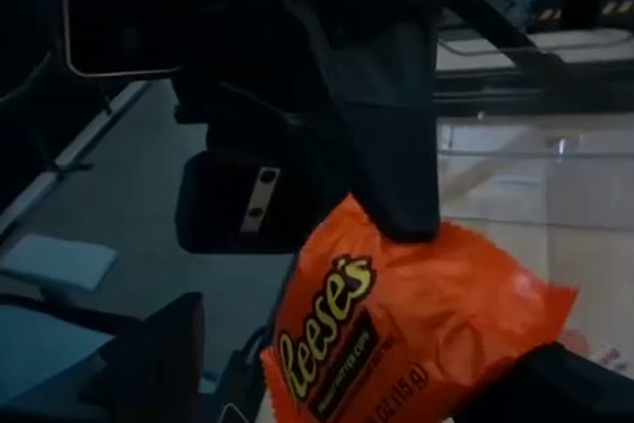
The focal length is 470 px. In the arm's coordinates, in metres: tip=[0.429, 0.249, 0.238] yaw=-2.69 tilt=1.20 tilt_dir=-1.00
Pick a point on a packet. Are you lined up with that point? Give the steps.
Packet: at (402, 344)
Spot straight below the gripper: (307, 309)
Offset right in the image: about 0.018 m
Offset up in the image: about -0.022 m
Image right, in the arm's axes = (cos(yaw), sin(yaw)) = (cos(-2.69), sin(-2.69)) = (-0.900, -0.436)
Image up, in the arm's axes = (-sin(yaw), cos(yaw)) = (0.436, -0.900)
Move = offset right * image right + offset up * image up = 0.018 * (-0.900, -0.436) + (-0.022) * (0.436, -0.900) = (-0.026, 0.012) m
Target = tip + move = (0.429, 0.249) + (-0.026, 0.012) = (0.403, 0.261) m
Length of the move = sqrt((-0.026)^2 + 0.012^2) = 0.029 m
Lined up (within 0.02 m)? 0.029 >= 0.02, so no
